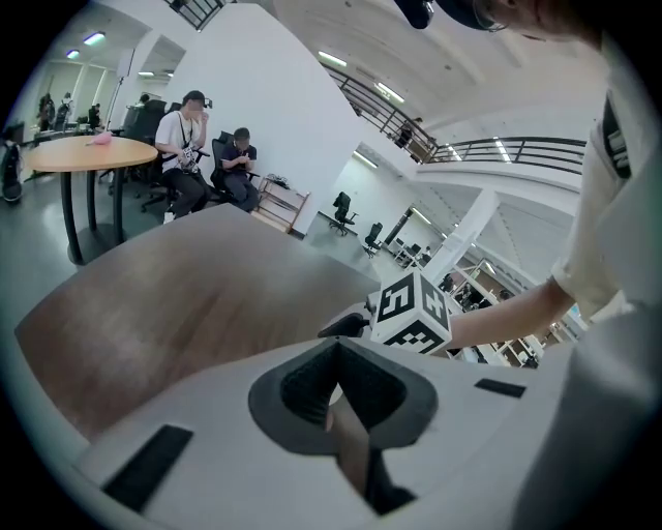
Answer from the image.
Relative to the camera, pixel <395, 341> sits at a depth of 5.7 in.
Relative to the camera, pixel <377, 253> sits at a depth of 235.3 in.
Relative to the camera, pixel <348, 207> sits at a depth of 183.2 in.
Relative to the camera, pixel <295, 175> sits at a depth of 88.7 in.
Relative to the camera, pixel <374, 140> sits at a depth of 125.5 in.
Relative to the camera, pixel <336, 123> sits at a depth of 75.5 in.
